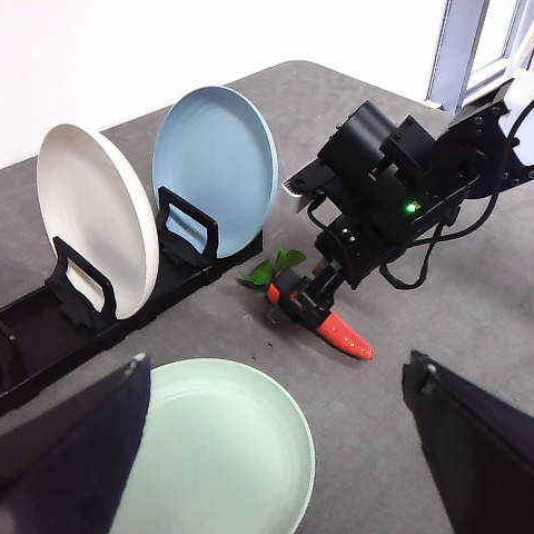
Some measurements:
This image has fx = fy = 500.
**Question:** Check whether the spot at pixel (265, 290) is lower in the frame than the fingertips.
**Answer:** no

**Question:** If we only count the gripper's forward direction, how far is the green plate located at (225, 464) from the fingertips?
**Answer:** around 238 millimeters

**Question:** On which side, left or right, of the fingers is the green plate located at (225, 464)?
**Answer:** left

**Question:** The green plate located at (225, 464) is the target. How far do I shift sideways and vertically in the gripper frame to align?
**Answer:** 47 millimeters left, 243 millimeters down

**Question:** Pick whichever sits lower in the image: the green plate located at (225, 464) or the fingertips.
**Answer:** the green plate located at (225, 464)

